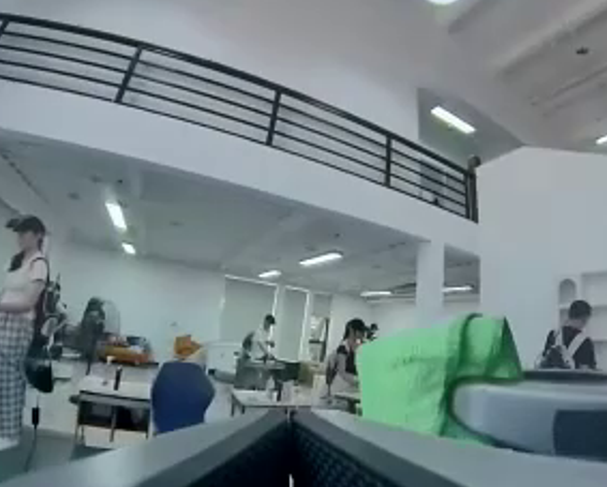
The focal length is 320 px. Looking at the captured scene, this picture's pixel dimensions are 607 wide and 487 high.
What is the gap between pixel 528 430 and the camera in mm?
110

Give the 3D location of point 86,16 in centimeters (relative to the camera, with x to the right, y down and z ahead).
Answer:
(-217.4, -237.4, 252.0)

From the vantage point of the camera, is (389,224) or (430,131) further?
(430,131)

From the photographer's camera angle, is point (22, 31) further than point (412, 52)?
No

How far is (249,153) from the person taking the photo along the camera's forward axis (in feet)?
9.17

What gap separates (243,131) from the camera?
10.002ft

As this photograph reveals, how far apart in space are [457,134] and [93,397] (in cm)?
587.1

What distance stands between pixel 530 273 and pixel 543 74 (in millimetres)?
3934

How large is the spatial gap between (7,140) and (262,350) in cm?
474.4

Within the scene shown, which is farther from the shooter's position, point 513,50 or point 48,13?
point 513,50

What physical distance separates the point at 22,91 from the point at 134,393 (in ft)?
8.78

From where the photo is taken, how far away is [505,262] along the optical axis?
359.7cm

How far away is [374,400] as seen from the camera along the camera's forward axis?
0.15 meters

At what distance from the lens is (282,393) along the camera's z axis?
2.61 metres

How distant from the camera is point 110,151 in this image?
90.25 inches

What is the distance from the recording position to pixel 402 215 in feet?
11.21

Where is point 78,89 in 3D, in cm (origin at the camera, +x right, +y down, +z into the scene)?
(-199.4, -141.5, 236.7)
